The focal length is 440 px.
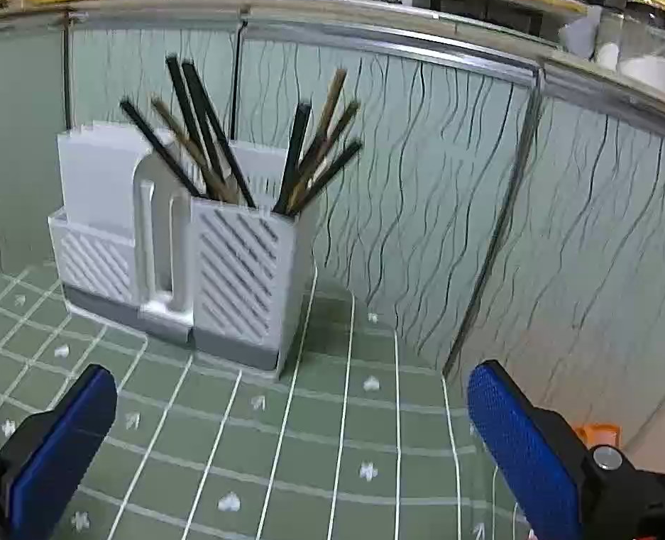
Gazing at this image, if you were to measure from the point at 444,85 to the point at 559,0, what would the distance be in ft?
0.99

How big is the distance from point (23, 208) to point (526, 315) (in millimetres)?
1005

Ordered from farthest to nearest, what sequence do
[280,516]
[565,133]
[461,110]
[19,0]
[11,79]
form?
[19,0] → [11,79] → [461,110] → [565,133] → [280,516]

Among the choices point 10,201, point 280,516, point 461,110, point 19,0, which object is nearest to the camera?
point 280,516

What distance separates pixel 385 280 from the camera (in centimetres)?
71.1

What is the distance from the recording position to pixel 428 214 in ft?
2.08

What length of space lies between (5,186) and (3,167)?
44 millimetres

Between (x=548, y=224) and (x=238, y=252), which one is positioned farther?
(x=548, y=224)

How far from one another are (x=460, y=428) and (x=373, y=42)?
49.1cm

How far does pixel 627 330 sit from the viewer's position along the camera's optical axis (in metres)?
0.58

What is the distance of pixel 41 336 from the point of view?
360 mm

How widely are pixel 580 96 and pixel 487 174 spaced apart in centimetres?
17.5

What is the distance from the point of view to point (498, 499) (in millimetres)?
320

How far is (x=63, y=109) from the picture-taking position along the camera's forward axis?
31.01 inches

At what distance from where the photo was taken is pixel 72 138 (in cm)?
32.5

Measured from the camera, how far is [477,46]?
1.629 feet

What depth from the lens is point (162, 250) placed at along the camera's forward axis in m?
0.34

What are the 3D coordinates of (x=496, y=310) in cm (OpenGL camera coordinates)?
(25.6, -6.4, -64.5)

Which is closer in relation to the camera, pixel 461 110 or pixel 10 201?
pixel 461 110

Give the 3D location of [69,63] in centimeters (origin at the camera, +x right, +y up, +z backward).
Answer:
(-55.7, 44.3, -73.5)

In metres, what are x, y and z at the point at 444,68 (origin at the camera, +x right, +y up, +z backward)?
(0.155, 0.266, -0.528)

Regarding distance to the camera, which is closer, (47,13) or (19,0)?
(47,13)

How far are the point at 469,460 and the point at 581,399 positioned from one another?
472mm
